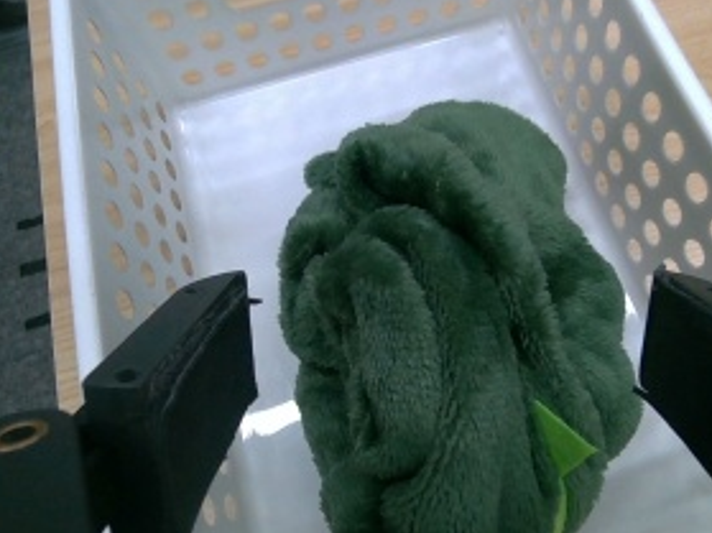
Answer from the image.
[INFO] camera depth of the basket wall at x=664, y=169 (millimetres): 160
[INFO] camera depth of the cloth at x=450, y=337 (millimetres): 109
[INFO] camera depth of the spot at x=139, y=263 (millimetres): 169
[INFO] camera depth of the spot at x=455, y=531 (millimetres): 100
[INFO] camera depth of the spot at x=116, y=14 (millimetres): 200
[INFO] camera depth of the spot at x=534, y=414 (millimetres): 120
